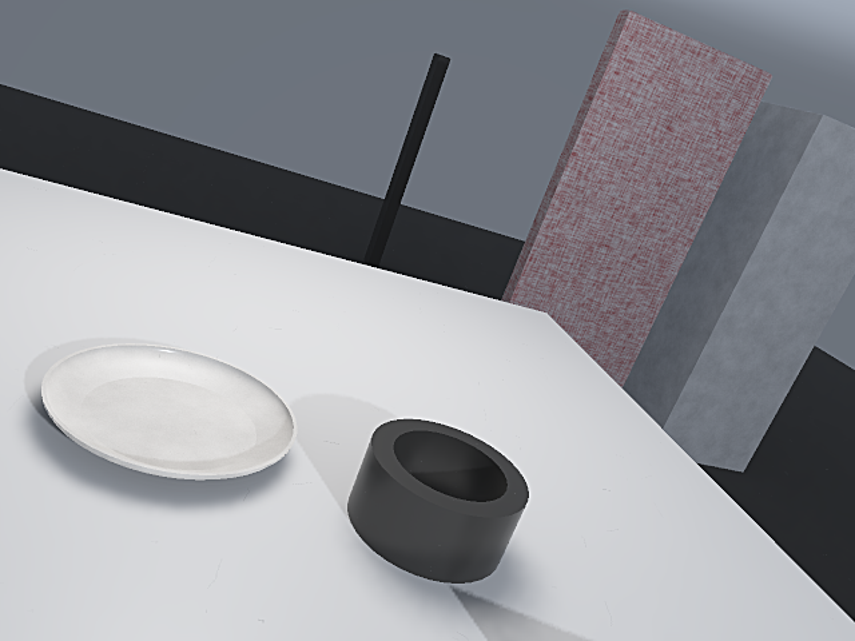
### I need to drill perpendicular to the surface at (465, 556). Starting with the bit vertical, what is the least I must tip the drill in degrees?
90°

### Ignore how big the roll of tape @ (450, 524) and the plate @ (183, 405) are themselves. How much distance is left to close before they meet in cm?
4.6 centimeters

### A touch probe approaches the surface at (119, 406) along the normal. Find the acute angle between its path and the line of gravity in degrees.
0°

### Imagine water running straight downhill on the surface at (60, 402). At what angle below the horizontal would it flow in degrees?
26°

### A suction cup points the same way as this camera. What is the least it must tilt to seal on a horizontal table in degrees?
72°

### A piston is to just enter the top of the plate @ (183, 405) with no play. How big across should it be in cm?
15.4 centimeters

